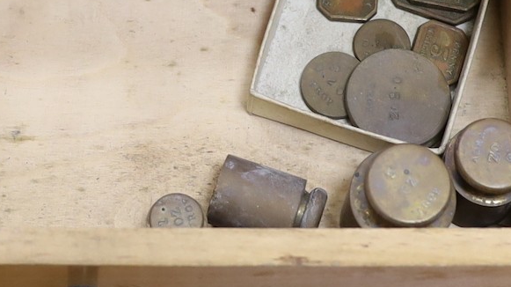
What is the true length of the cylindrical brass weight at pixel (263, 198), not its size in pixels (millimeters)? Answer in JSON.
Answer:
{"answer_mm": 29}
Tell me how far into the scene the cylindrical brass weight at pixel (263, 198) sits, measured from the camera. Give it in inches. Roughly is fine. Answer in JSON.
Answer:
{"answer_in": 16}
